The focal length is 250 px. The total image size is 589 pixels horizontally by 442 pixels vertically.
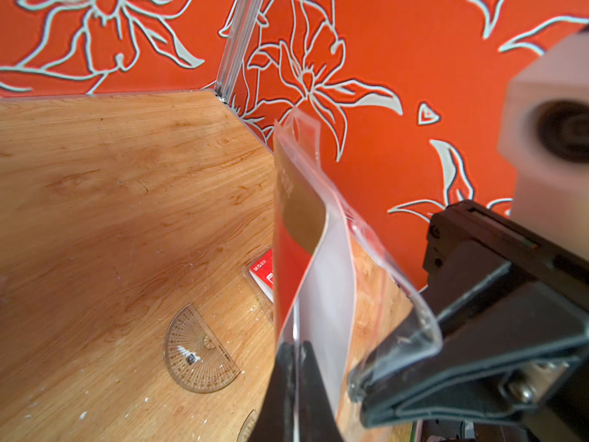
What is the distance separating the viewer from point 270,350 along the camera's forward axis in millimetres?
328

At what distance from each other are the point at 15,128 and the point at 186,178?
0.213 meters

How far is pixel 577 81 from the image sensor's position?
0.056 meters

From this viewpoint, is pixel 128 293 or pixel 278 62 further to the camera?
pixel 278 62

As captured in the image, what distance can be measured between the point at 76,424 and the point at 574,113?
0.346m

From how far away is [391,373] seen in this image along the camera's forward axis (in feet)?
0.313

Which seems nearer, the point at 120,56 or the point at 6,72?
the point at 6,72

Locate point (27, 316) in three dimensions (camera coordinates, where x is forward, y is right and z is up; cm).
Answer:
(23.5, -24.8, -8.3)

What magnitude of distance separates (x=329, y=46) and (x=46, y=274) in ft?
1.845

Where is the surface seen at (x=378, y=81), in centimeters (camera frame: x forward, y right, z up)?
(47.8, 16.6, 25.5)

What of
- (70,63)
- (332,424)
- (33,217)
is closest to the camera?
(332,424)

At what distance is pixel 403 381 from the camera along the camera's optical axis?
9.3 cm

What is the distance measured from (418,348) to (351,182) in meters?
0.522

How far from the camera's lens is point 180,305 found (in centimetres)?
30.6

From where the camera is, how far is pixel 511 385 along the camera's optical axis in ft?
0.347

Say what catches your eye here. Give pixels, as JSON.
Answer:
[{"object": "pouch", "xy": [304, 244]}]

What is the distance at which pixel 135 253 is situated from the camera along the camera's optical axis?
31.4cm

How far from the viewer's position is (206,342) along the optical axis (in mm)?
297
